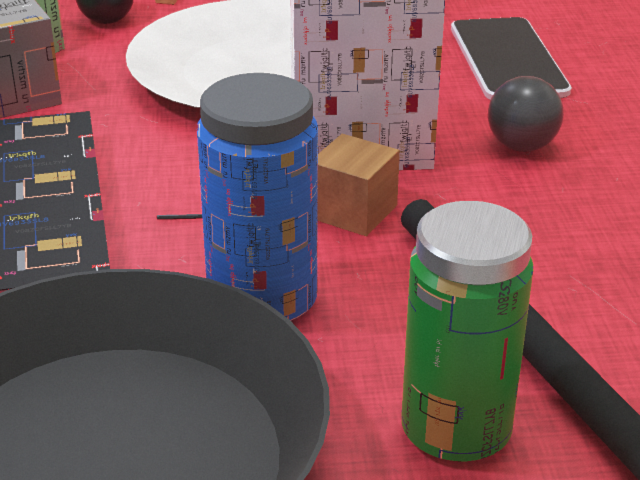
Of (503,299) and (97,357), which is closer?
(503,299)

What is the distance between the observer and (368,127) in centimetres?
87.4

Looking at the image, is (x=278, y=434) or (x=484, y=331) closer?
(x=484, y=331)

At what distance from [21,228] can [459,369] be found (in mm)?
336

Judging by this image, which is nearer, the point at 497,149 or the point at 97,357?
the point at 97,357

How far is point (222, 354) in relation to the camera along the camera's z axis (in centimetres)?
69.9

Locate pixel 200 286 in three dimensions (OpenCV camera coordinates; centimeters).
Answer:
(-7.1, 2.8, 70.4)

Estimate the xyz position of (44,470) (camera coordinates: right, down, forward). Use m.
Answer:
(-0.147, 0.123, 0.631)

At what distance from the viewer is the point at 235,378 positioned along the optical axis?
0.693 metres

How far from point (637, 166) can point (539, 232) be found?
12.7cm

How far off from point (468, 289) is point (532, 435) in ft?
0.425

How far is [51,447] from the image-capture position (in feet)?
2.117

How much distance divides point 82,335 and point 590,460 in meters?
0.305

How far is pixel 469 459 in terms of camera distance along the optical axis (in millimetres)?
635

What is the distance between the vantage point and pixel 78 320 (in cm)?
70.9

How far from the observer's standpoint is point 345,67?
0.845m

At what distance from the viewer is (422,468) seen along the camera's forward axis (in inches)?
25.15

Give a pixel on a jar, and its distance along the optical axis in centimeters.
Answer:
[260,188], 67.4 centimeters
